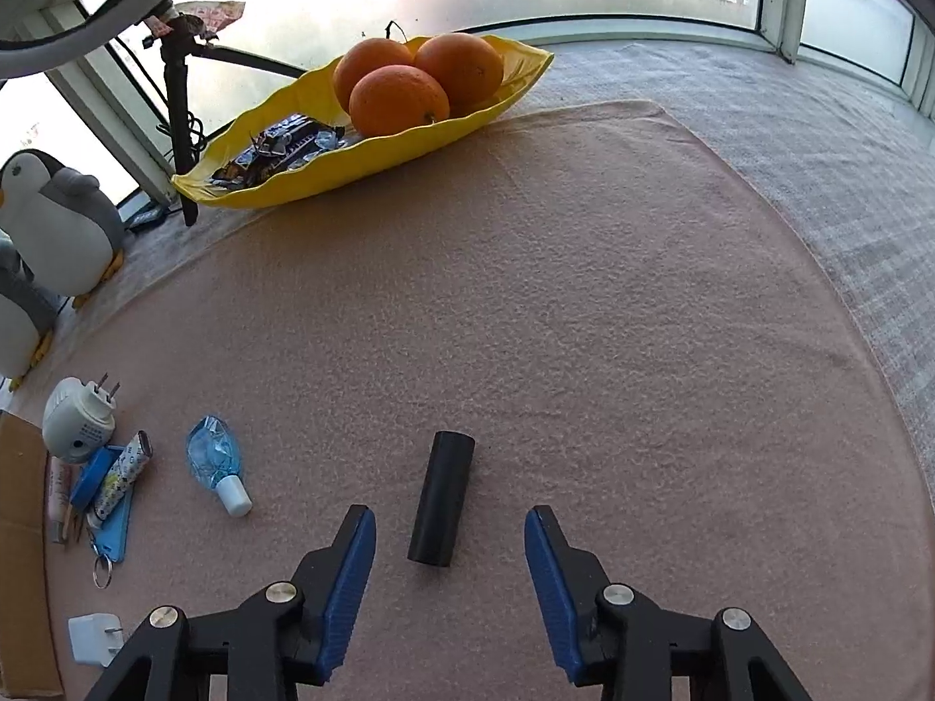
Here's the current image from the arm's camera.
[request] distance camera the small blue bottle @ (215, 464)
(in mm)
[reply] Close to 181mm.
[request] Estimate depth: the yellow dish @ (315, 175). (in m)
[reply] 0.204m.
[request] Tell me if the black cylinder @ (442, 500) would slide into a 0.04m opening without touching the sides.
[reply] Yes.
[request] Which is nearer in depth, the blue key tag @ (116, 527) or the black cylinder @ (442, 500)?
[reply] The black cylinder is closer to the camera.
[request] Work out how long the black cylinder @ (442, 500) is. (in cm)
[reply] 5.2cm, roughly.
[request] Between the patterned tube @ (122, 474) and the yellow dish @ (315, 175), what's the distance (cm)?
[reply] About 21.7cm.
